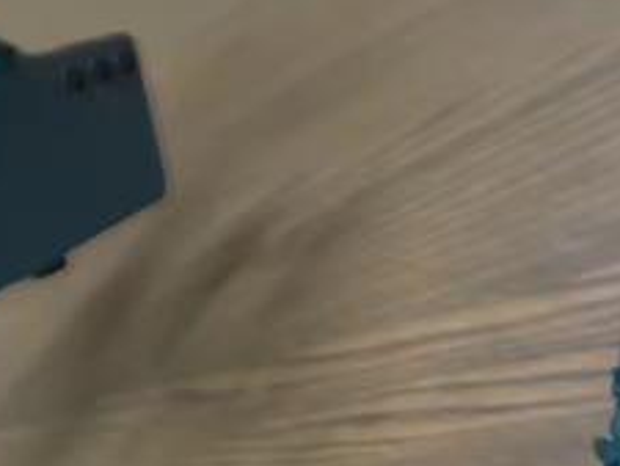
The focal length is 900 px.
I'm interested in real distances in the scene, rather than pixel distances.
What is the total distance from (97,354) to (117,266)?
80 mm

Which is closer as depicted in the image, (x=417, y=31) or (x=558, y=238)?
(x=558, y=238)

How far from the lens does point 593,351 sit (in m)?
0.302

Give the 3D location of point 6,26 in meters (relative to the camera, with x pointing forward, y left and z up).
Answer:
(0.830, 0.296, 0.201)

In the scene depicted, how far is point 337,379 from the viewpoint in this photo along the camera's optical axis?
37.8 cm

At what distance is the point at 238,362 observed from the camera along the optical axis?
0.434 m

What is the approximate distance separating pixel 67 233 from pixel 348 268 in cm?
13.9

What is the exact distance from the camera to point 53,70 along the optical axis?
1.067 ft

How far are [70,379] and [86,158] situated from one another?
0.821 feet

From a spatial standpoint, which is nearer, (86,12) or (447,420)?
(447,420)

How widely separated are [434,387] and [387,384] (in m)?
0.023

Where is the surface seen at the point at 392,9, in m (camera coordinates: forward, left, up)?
(0.543, -0.049, 0.135)

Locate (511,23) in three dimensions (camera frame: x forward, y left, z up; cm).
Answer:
(44.3, -9.6, 10.2)

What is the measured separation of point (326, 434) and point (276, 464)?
0.085ft

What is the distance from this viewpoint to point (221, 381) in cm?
43.4

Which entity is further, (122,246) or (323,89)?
(122,246)

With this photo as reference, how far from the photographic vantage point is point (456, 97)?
0.438 meters

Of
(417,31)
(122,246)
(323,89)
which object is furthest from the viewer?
(122,246)

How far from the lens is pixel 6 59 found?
1.006 feet

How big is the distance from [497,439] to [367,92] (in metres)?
0.245

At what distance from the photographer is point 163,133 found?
0.693m

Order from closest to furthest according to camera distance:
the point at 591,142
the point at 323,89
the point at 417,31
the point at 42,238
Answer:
the point at 42,238
the point at 591,142
the point at 417,31
the point at 323,89

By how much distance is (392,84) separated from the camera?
488 mm
